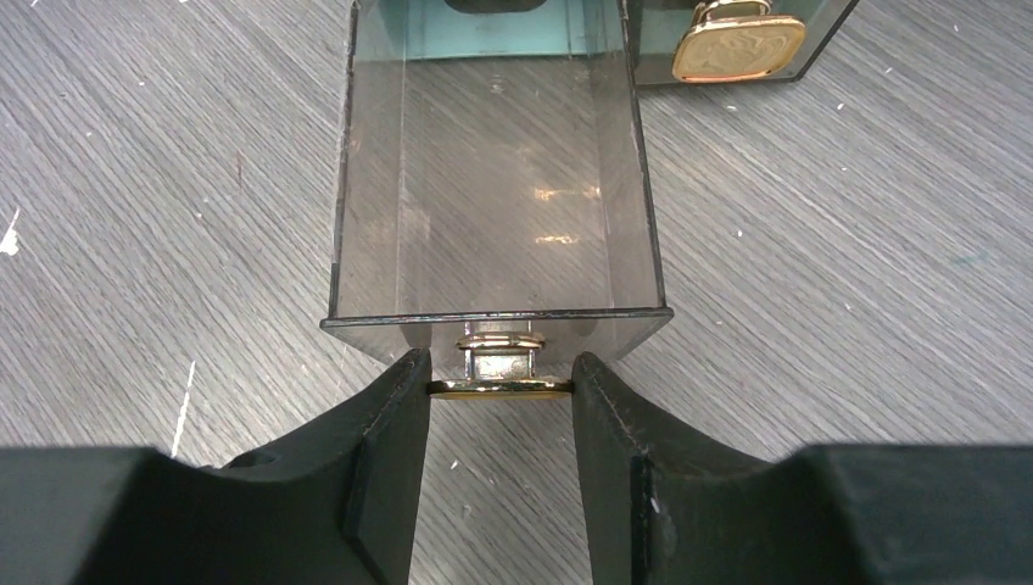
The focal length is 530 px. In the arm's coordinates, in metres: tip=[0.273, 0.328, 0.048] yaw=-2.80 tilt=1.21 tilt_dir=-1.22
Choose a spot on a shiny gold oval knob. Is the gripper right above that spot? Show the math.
Shiny gold oval knob: at (741, 43)
Going straight down, the gripper lands at: (499, 362)
Offset right in the image ≈ 0.075 m
Offset up in the image ≈ 0.095 m
Image right, in the arm's axes = (cos(yaw), sin(yaw)) = (cos(-2.80), sin(-2.80)) = (-0.942, -0.335)
Image up, in the arm's axes = (-sin(yaw), cos(yaw)) = (0.335, -0.942)
Move = offset right × image right + offset up × image up = 0.075 × (-0.942, -0.335) + 0.095 × (0.335, -0.942) = (-0.039, -0.115) m
New position = tip + move = (0.273, 0.328) + (-0.039, -0.115) = (0.234, 0.213) m
Distance to move = √((-0.039)² + (-0.115)²) = 0.121 m
Lined up (within 0.02 m)? 0.121 ≥ 0.02, so no
